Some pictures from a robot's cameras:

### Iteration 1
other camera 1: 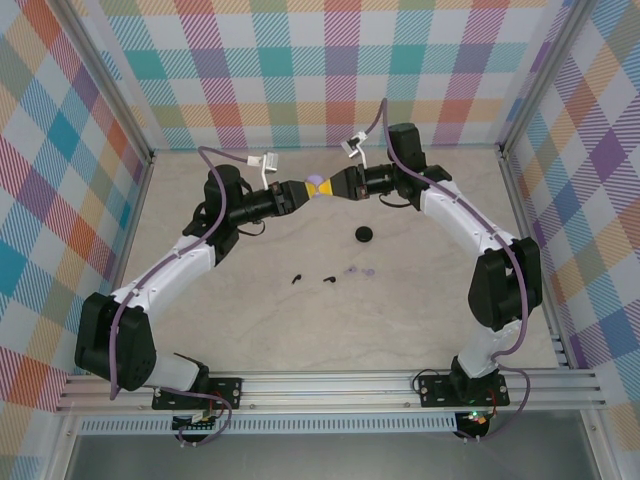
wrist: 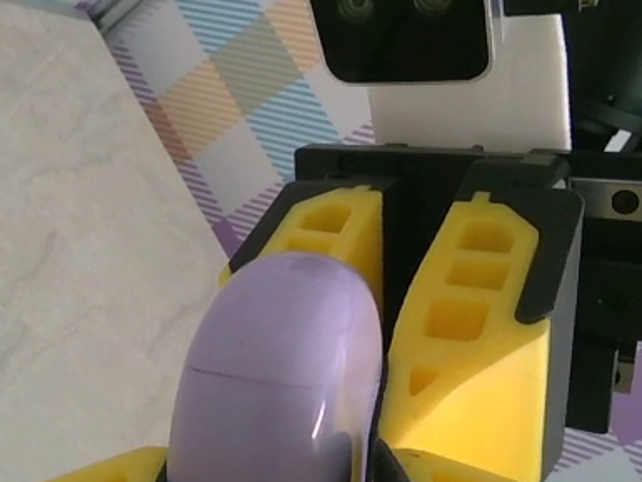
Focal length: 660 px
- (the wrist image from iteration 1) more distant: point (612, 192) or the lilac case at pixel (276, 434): Point (612, 192).

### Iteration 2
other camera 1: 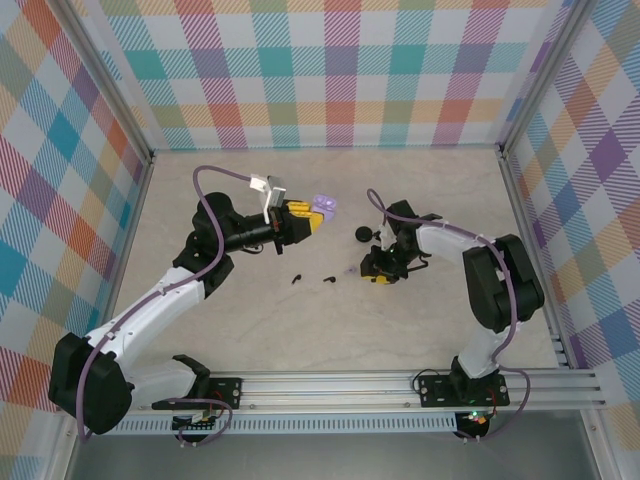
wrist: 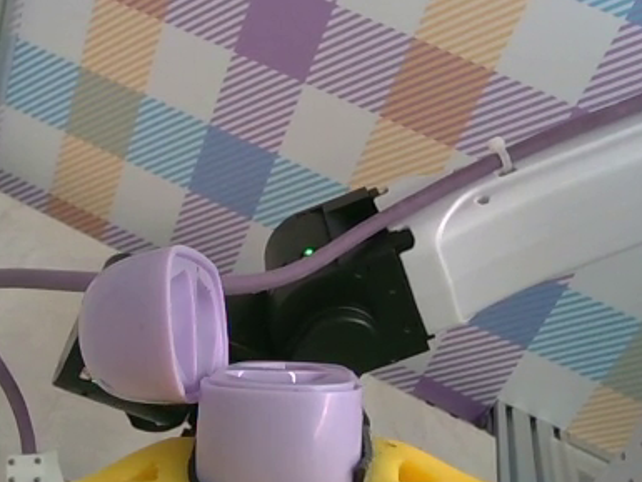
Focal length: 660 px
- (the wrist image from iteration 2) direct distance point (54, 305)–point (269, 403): 61 centimetres.
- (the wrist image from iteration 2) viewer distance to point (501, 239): 29 centimetres.
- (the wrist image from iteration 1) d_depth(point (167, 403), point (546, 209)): 39 centimetres.
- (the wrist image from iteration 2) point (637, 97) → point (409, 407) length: 48 centimetres.
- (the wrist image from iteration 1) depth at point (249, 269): 9 centimetres.
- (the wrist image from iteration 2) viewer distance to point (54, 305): 62 centimetres.
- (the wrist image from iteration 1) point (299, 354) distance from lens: 8 centimetres.
